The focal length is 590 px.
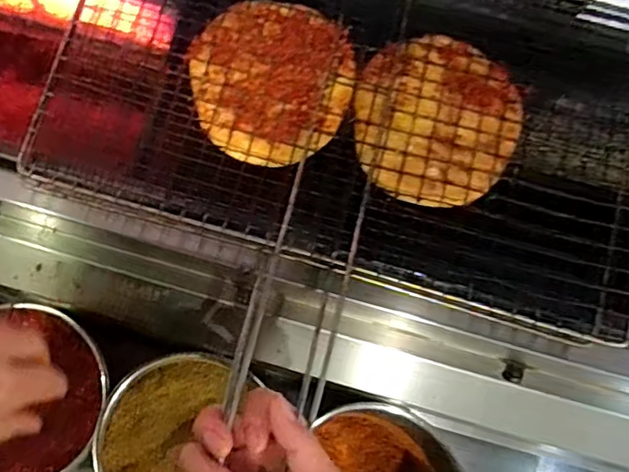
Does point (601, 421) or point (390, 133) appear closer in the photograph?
point (390, 133)

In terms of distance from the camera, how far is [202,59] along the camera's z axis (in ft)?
1.320

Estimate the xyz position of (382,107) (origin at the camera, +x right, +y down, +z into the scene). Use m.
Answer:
(0.040, -0.083, 0.416)

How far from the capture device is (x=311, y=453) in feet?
1.063

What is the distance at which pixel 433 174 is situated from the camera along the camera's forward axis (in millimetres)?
411

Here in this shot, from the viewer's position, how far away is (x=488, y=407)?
1230mm

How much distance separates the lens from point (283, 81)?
409 millimetres

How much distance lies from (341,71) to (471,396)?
0.969 m

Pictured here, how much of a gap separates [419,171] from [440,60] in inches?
3.32

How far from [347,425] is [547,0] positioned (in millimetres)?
374

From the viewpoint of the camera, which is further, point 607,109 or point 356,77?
point 607,109

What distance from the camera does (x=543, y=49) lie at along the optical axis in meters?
0.506

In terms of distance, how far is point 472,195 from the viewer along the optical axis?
1.359 feet

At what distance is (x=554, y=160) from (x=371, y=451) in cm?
30.6

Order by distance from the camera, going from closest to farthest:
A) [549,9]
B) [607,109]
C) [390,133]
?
[390,133], [549,9], [607,109]

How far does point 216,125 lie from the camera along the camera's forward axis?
39.3cm

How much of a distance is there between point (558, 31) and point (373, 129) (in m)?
0.178

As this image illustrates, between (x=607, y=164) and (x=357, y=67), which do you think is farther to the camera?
(x=607, y=164)

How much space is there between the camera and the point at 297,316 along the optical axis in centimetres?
43.1

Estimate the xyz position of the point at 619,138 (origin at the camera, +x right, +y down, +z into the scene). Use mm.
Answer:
(241, -76, 565)

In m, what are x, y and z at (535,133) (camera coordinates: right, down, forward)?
(0.177, -0.082, 0.561)

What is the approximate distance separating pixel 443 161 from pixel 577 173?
0.232m

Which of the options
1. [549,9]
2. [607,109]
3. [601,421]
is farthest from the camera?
[601,421]
